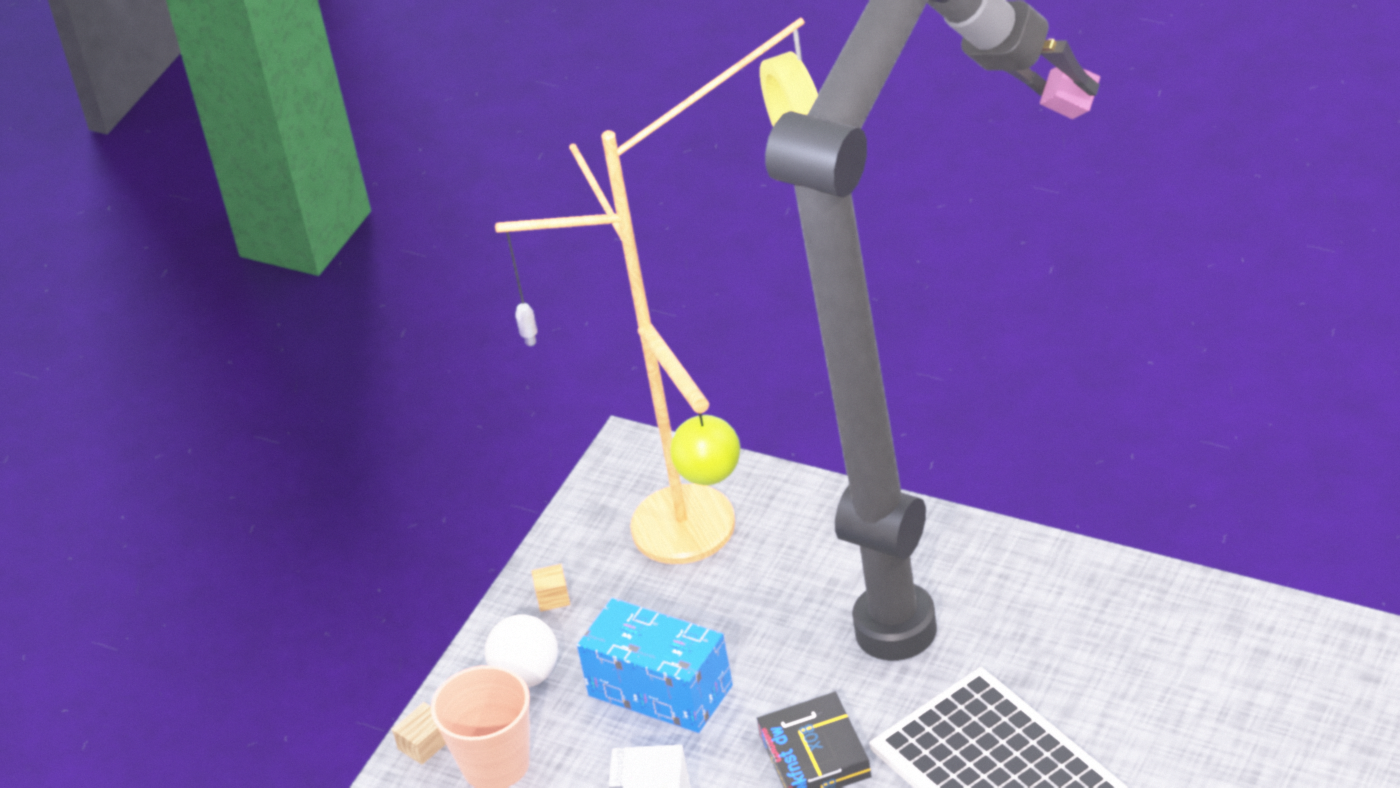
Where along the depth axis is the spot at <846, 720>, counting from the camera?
3.24 metres
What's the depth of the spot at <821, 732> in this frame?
3.23 metres
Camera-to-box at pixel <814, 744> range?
3.22 metres
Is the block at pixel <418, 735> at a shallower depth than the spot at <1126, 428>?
yes
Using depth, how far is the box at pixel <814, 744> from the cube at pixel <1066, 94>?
0.65 metres
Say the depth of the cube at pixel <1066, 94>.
3.35 metres
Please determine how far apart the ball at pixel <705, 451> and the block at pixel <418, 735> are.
0.38 metres
